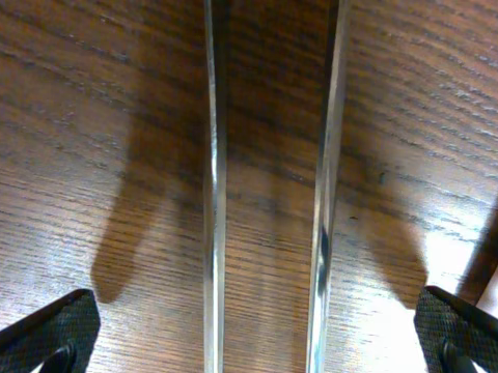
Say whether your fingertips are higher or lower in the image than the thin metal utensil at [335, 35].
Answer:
lower
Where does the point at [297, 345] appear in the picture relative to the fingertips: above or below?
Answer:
below
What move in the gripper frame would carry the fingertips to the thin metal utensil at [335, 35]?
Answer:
right: 1.7 centimeters, up: 7.0 centimeters, forward: 0.6 centimeters
